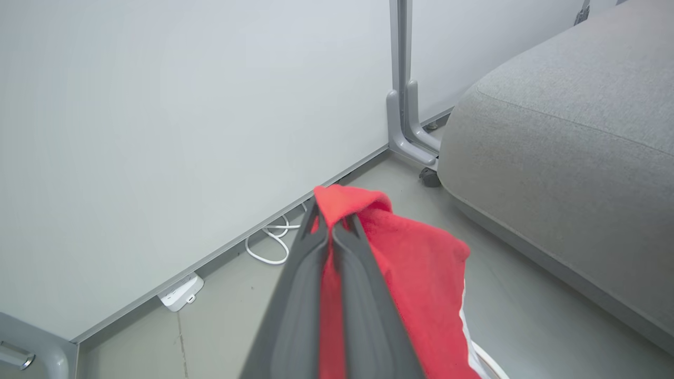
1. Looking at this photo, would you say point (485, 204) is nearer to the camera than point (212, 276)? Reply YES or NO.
YES
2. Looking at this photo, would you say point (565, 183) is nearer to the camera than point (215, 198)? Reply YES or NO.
YES
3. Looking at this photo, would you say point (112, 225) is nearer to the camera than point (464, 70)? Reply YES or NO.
YES
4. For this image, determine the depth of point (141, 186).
18.1 inches
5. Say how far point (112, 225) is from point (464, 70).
41.3 inches
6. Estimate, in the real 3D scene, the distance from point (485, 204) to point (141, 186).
25.6 inches
